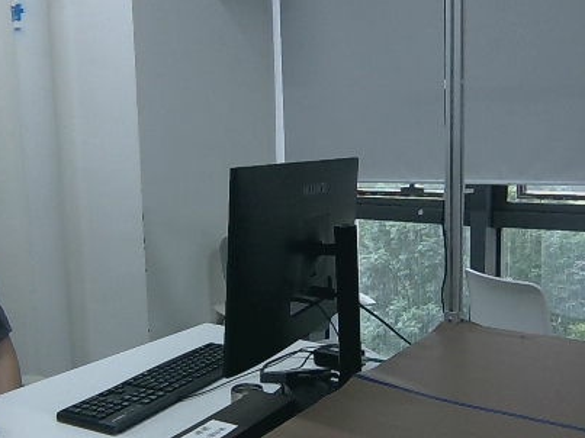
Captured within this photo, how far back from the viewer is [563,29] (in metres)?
2.320

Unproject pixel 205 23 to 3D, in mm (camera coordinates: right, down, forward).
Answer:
(-328, -740, 2593)

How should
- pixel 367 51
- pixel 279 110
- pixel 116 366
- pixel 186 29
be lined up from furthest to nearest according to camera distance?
pixel 279 110 → pixel 367 51 → pixel 186 29 → pixel 116 366

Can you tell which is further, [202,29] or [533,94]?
[202,29]

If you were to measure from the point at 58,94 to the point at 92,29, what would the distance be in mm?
285

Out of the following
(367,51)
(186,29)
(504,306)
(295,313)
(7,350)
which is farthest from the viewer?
(367,51)

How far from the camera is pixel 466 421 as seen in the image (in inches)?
35.80

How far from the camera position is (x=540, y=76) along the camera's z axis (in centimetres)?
237.9

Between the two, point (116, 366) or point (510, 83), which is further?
point (510, 83)

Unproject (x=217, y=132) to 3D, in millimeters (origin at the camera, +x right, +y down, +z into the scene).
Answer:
(-294, -338, 2672)

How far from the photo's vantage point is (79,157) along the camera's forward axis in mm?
2506

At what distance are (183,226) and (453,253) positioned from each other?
1.398 metres

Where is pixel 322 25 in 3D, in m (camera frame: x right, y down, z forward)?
(0.128, -0.809, 2.827)

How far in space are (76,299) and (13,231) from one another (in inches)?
13.46

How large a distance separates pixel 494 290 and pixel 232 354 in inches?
51.52

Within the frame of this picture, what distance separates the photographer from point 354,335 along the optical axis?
1204 millimetres

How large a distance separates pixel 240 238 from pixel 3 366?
91.6cm

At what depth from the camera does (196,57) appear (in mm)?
2564

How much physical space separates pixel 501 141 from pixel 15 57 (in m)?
1.787

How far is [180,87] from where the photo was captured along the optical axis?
2500mm

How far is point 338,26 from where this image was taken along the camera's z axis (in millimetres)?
2792

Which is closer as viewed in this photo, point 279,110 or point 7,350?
point 7,350

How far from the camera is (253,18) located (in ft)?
9.272
